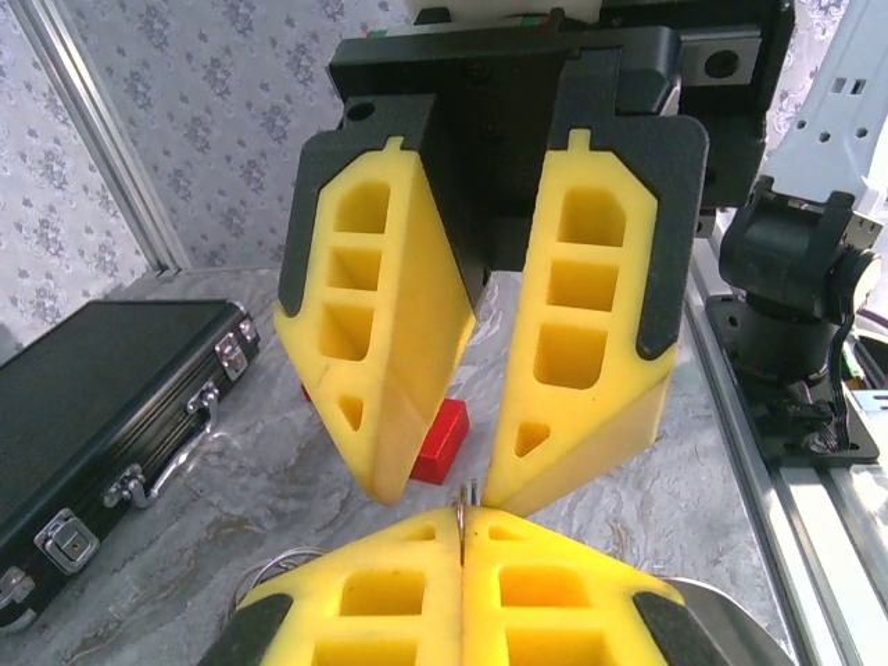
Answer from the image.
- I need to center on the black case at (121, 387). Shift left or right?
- Left
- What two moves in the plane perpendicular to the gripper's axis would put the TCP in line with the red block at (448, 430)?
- 0.6 cm to the left, 16.4 cm down
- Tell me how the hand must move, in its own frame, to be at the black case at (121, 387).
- 27.0 cm to the left, 15.5 cm down, 30.1 cm forward
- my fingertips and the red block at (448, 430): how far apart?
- Approximately 30.7 cm
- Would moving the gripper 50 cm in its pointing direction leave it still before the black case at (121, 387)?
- No
